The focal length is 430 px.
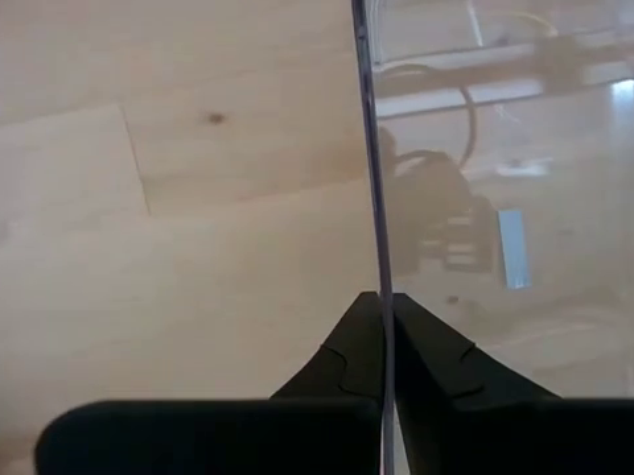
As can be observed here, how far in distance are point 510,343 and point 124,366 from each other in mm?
157

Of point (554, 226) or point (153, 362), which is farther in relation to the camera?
point (153, 362)

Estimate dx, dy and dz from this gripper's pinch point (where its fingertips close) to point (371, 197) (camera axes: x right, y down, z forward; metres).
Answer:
(0.003, -0.035, 0.046)

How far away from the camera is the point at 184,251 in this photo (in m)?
0.17

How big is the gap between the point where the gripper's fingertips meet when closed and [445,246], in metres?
0.06

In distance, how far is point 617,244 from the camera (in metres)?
0.15

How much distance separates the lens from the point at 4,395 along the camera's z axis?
19.0 cm

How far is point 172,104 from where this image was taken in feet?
0.51

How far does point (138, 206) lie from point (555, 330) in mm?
166

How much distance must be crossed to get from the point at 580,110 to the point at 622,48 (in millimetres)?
23

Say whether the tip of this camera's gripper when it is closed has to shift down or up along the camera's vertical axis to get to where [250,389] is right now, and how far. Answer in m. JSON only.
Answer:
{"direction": "down", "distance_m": 0.043}

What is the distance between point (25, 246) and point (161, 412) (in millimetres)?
171

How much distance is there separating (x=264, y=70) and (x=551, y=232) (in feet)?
0.39

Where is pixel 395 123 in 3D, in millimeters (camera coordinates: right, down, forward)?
(27, -40, 148)

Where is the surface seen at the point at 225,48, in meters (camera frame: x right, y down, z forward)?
(-0.031, -0.064, 0.148)

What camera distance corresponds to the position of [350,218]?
157mm

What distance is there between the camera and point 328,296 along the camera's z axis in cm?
16.5

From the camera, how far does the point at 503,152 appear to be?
0.15 meters

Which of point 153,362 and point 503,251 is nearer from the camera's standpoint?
point 503,251

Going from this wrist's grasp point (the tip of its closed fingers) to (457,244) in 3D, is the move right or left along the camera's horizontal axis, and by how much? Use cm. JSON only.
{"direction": "right", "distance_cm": 3.5}

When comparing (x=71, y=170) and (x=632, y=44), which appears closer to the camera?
(x=632, y=44)

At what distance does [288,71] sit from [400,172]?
0.05 meters

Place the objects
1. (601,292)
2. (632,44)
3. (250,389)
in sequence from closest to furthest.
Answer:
(632,44)
(601,292)
(250,389)

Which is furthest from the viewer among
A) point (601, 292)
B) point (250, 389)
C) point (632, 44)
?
point (250, 389)

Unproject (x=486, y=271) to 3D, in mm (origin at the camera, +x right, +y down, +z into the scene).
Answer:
(64, 13, 157)

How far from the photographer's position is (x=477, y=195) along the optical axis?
5.93 inches

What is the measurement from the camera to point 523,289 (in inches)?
6.18
